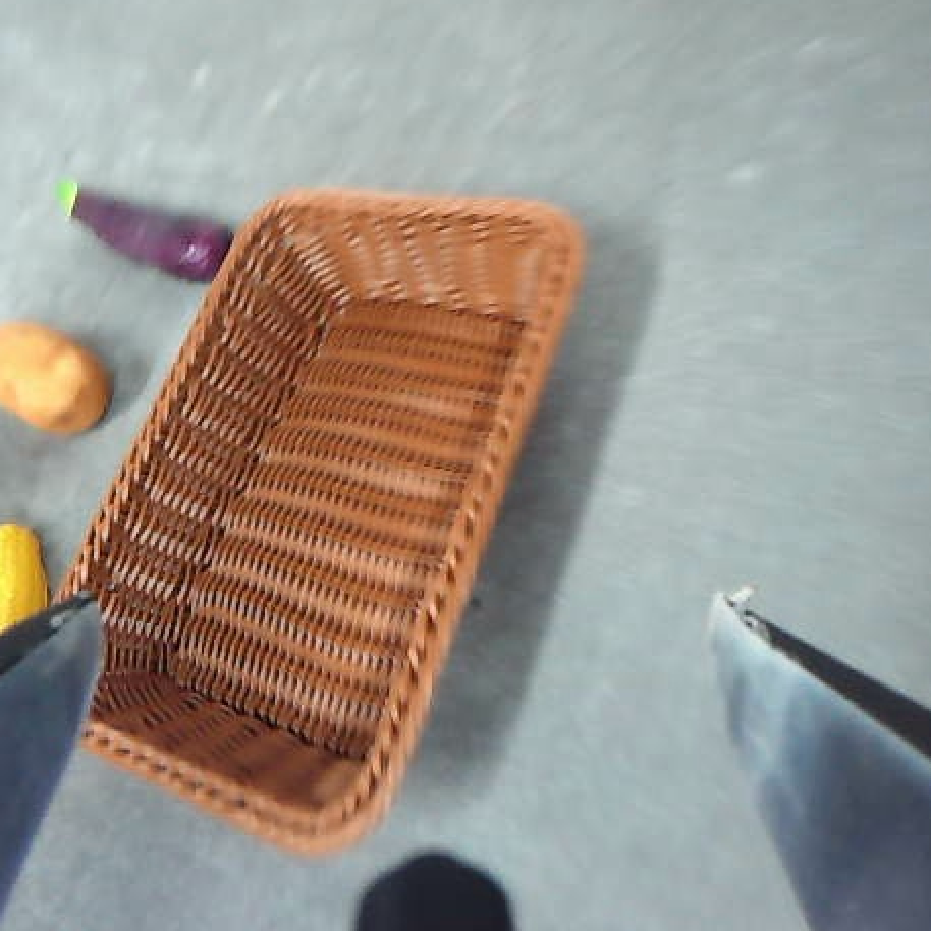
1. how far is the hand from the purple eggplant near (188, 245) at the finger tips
44.4 centimeters
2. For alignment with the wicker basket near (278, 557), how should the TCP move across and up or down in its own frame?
Left 7.0 centimeters, then down 14.2 centimeters
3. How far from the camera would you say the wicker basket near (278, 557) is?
44.6 centimeters
